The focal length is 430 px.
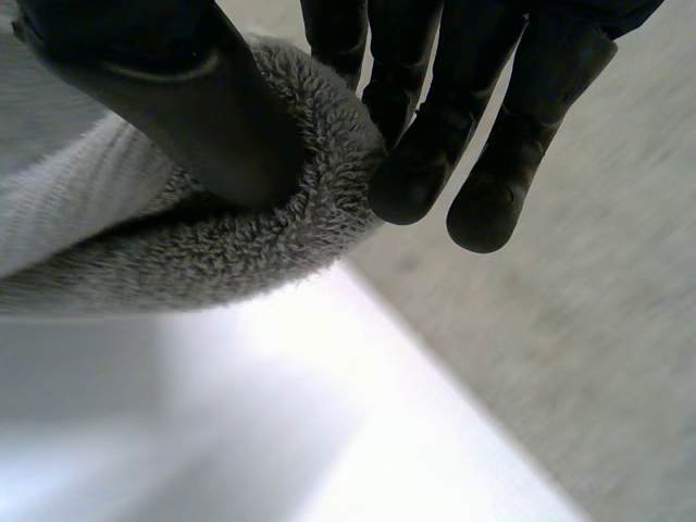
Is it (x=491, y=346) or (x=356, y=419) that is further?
(x=491, y=346)

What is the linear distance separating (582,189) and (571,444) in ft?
1.062

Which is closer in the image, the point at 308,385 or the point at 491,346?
the point at 308,385

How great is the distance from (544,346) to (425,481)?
24.5 cm

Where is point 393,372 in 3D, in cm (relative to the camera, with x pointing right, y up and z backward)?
(6.0, -14.0, -52.3)

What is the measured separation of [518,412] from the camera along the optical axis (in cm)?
57.1

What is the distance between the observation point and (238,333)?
42.0 cm

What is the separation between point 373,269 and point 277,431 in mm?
325

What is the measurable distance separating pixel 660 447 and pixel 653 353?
0.369ft

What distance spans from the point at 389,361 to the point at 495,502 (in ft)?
0.617

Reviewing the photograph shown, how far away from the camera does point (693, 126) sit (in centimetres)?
46.6

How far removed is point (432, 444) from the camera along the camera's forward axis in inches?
18.35

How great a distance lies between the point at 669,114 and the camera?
47.4cm

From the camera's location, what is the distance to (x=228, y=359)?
1.283ft

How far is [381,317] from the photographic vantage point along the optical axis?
23.69 inches

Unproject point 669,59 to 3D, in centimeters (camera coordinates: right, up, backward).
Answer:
(36.0, 22.0, -47.0)

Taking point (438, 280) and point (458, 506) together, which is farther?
point (438, 280)

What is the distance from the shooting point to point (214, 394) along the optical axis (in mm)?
359

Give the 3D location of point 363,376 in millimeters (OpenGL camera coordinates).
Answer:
(22, -135, -484)

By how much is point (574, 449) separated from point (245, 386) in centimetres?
43.8

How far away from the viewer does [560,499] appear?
0.542m
